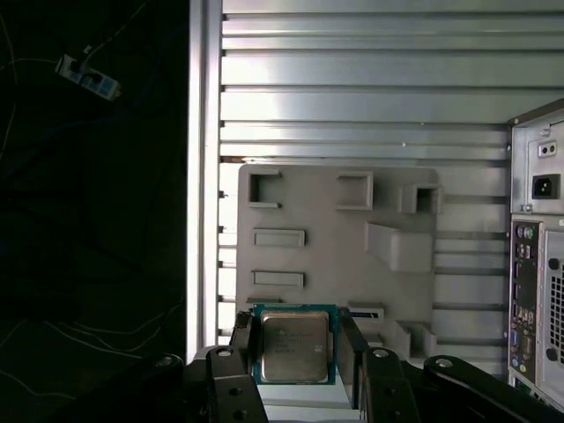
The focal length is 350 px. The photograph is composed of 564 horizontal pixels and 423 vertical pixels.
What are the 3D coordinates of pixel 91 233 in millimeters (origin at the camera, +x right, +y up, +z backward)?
(-691, -54, -1268)

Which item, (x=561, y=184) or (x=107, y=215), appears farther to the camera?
(x=107, y=215)

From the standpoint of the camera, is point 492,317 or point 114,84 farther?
point 114,84

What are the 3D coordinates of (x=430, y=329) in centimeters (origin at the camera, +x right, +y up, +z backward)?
(15.8, -11.6, -36.4)

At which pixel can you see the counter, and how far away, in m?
(352,98), 0.384 m

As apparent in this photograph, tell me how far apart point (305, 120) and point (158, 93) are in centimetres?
101.7

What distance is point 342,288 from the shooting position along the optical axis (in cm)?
38.5

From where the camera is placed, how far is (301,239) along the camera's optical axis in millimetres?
375

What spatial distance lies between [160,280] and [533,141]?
1.183m

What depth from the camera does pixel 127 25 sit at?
1.232 meters

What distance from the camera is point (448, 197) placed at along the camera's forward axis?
0.382 metres

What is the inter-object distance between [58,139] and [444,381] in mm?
1470

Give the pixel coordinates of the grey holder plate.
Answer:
(335, 239)

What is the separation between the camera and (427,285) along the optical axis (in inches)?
15.00

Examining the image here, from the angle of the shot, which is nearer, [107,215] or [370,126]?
[370,126]

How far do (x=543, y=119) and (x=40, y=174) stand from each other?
57.78 inches

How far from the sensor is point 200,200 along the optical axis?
1.310 feet

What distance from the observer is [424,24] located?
0.375 meters

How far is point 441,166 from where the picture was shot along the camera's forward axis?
0.381 m

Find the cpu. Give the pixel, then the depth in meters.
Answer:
[295,345], 0.153 meters
